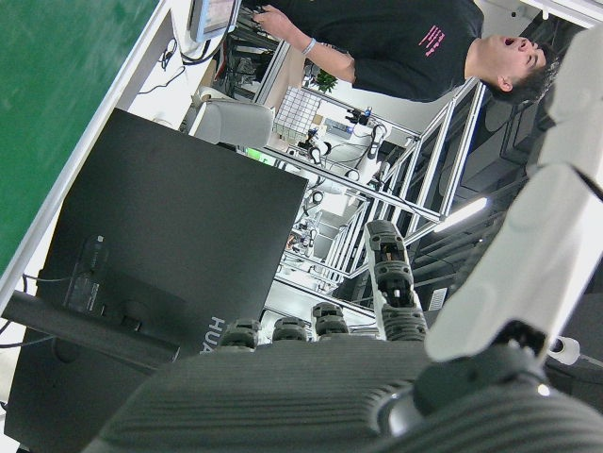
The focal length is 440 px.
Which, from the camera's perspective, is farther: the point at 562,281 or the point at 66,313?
the point at 66,313

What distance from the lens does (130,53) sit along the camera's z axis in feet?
0.903

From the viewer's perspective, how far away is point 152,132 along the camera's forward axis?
1.946 ft

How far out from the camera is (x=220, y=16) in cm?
114.3

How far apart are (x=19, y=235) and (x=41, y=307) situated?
0.360 metres

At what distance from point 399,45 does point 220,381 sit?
1.678 metres

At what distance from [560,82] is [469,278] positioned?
0.150 ft

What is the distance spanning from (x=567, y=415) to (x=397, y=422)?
0.027m

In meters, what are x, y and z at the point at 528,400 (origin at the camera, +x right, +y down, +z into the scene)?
(0.034, 0.026, 0.066)

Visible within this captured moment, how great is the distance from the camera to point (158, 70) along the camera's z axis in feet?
3.210

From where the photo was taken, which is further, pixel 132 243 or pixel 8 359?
pixel 8 359

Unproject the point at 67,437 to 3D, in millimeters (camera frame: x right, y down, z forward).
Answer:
(-348, 307, 642)

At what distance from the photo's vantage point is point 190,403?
0.272 feet

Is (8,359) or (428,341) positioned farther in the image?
(8,359)

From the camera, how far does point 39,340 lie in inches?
22.91

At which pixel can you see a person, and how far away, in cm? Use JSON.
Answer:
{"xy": [378, 37], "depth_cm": 157.3}

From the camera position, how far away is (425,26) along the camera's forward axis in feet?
5.046

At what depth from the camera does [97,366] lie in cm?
62.9
